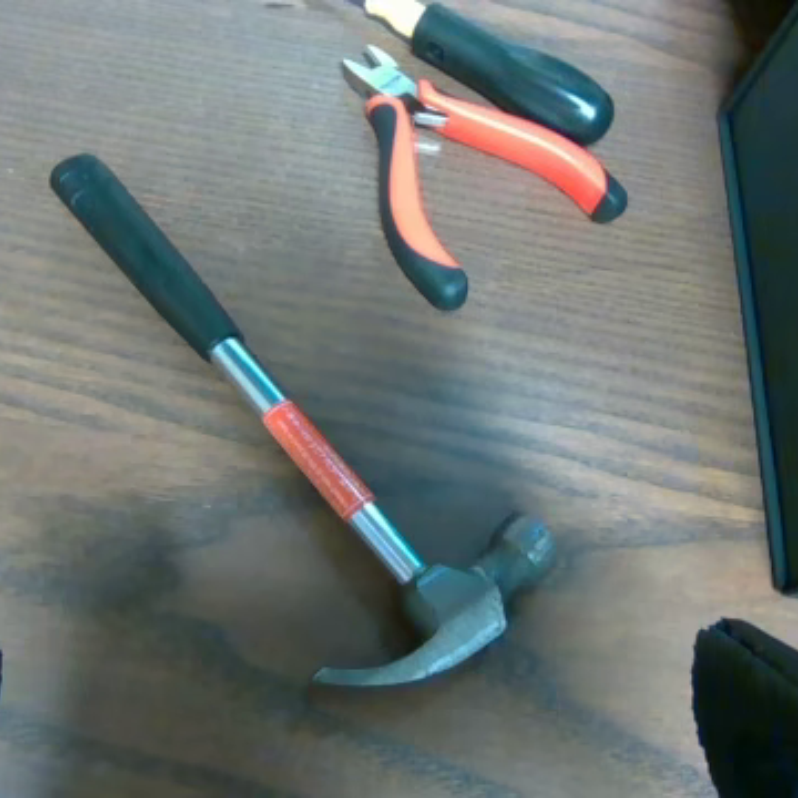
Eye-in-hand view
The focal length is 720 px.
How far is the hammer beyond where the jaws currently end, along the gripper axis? About 0.059 m.
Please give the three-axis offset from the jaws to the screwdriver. 0.060 m to the right; 0.063 m up; 0.197 m forward.
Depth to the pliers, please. About 0.243 m.
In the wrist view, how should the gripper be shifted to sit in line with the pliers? 0.019 m to the right; 0.056 m up.
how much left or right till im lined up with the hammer 0.025 m to the right.
